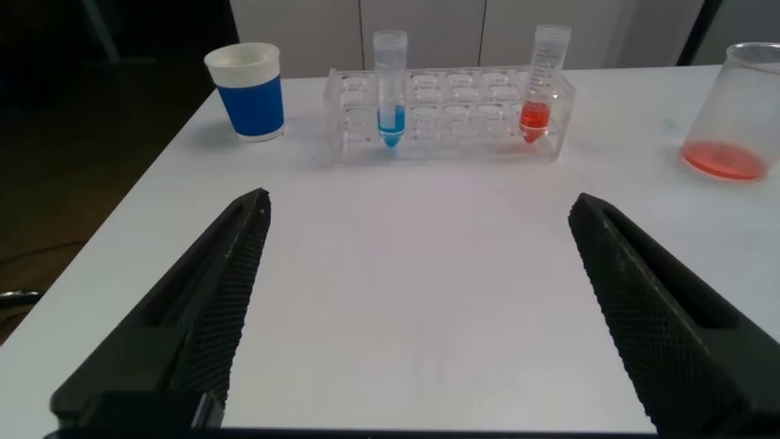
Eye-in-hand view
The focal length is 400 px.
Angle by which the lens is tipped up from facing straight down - 49°
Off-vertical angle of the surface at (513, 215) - 90°
